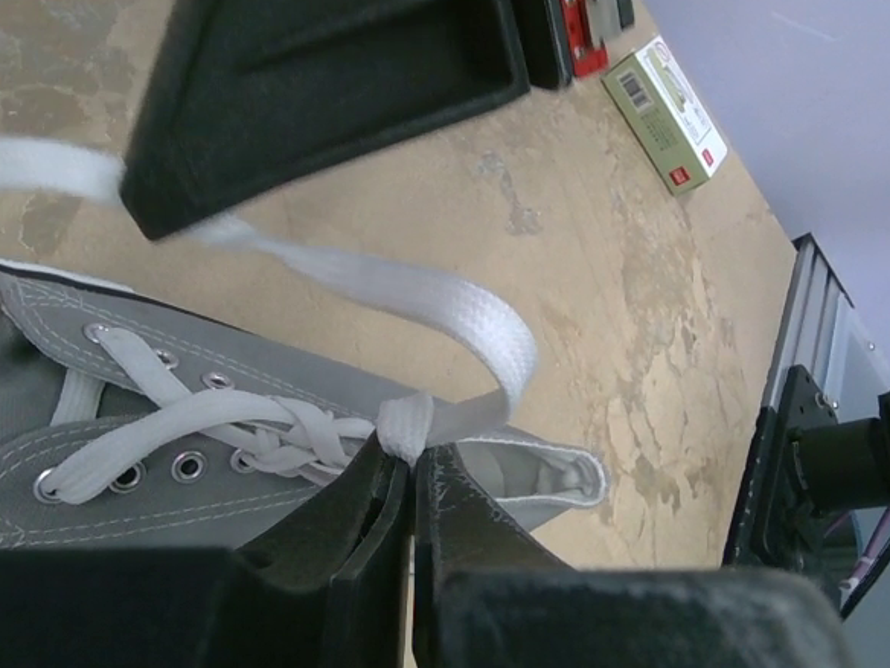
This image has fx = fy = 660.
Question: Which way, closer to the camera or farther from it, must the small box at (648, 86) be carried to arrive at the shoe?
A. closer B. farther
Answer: A

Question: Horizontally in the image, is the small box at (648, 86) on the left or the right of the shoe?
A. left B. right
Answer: B

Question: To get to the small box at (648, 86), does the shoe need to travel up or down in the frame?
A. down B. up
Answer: B

